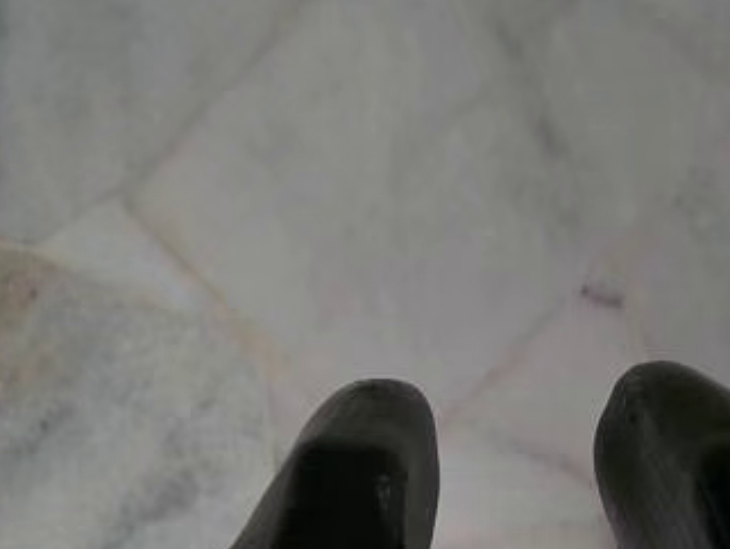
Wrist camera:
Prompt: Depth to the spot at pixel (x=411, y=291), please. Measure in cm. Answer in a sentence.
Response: Measured from the camera, the spot at pixel (x=411, y=291) is 70.7 cm away.

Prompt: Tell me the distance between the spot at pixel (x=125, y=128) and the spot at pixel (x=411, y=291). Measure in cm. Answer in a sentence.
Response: A string stretched from the spot at pixel (x=125, y=128) to the spot at pixel (x=411, y=291) would measure 28.2 cm.

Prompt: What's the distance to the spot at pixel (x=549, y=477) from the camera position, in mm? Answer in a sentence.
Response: In camera coordinates, the spot at pixel (x=549, y=477) has a depth of 657 mm.

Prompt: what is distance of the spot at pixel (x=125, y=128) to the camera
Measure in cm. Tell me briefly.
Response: The spot at pixel (x=125, y=128) sits 79.5 cm from the camera.

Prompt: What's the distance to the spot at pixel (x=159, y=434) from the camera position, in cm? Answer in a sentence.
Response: Measured from the camera, the spot at pixel (x=159, y=434) is 73.7 cm away.

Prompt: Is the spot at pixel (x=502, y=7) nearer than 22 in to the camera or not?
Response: no

